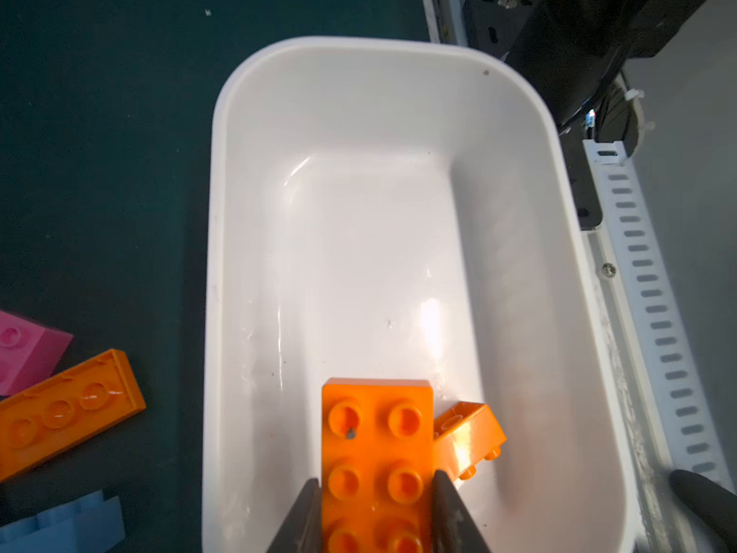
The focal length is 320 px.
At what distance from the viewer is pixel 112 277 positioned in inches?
7.05

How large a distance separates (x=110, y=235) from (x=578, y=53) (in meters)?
0.277

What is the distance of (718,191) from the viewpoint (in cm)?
26.2

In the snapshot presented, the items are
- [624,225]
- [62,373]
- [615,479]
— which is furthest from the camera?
[624,225]

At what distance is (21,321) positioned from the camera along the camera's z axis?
0.151m

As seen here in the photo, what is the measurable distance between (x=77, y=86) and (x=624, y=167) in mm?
383

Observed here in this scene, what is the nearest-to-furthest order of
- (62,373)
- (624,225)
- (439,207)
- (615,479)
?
(615,479), (62,373), (439,207), (624,225)

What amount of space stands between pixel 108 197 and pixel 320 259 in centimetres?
12.8

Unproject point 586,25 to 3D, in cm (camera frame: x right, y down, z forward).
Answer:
(11.2, -12.0, 17.3)

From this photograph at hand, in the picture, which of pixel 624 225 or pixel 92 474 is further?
pixel 624 225

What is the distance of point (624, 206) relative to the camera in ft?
0.794

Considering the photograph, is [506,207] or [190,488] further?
[506,207]

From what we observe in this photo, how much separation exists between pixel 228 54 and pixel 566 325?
10.39 inches

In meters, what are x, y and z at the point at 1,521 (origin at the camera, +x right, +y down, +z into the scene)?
(-0.170, 0.105, 0.140)

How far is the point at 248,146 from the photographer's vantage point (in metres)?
0.162

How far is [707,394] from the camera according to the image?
0.208m

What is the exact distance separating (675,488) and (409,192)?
23.5cm

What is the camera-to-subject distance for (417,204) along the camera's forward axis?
0.691 feet

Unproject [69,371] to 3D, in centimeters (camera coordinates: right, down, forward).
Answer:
(-14.1, 4.2, 15.0)

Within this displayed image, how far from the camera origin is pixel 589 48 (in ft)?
0.584

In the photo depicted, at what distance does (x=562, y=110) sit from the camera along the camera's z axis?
0.685 ft

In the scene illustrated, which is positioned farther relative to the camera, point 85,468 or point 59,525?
point 85,468

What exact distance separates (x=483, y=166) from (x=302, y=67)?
11.4cm
